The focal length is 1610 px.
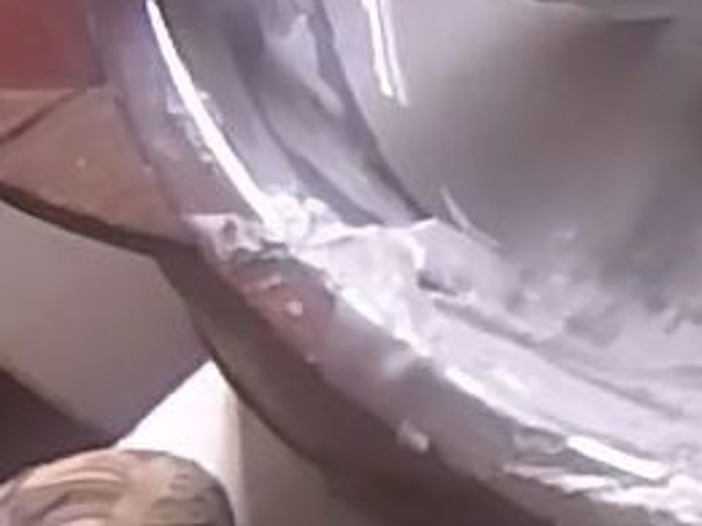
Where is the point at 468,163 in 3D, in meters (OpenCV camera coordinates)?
(0.018, -0.015, 0.243)

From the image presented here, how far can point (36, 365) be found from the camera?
3.473ft

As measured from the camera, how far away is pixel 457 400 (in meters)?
0.187

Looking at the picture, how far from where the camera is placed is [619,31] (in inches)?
9.43

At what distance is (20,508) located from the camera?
70.5 cm

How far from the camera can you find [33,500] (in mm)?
705

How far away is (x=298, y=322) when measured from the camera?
19.5 cm

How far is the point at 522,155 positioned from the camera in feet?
0.795

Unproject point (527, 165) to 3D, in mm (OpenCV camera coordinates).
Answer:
(26, -14, 242)

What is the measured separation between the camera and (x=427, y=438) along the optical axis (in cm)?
18.9

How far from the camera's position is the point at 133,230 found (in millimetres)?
355

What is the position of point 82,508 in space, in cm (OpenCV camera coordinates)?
(-10.6, 9.8, 69.7)

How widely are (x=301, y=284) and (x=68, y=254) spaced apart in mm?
808
